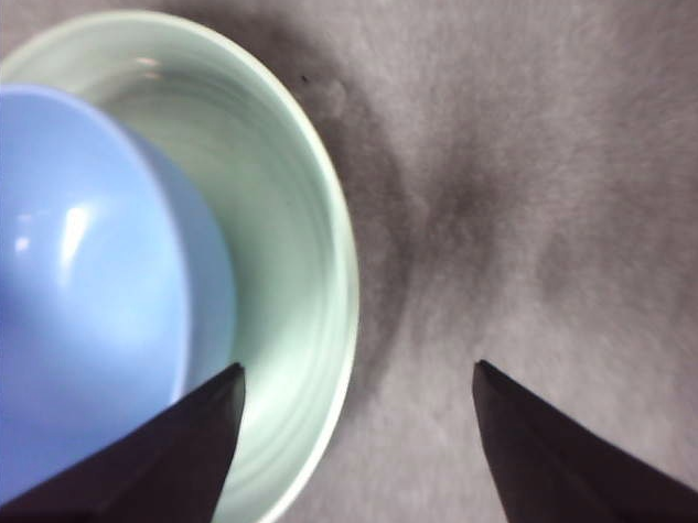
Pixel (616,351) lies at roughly 152 millimeters from the camera.
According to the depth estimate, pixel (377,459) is 178 millimeters from the camera.
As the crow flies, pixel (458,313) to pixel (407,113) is 72 millimeters.
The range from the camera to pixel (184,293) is 135 millimeters.
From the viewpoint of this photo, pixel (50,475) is 180 millimeters away.
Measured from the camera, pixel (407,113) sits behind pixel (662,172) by 28 millimeters.
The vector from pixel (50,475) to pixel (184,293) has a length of 103 millimeters.
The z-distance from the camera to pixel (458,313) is 168 millimeters.
